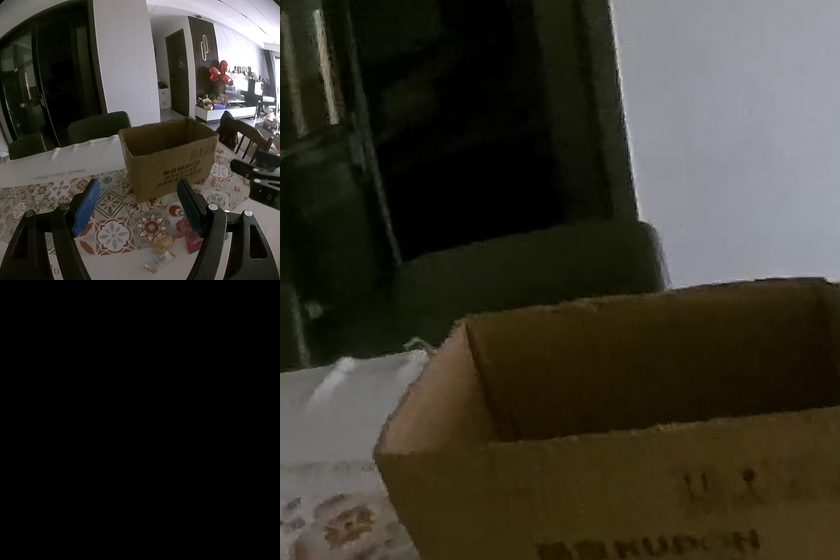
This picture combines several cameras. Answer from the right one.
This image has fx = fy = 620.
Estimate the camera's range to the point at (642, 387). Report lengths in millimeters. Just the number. 377
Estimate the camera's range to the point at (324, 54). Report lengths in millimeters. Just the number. 1606
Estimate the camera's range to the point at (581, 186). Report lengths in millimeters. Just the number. 1594
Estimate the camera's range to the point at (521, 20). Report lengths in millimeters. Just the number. 1516
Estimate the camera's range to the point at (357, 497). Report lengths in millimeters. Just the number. 504
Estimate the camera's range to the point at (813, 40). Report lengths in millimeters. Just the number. 1212
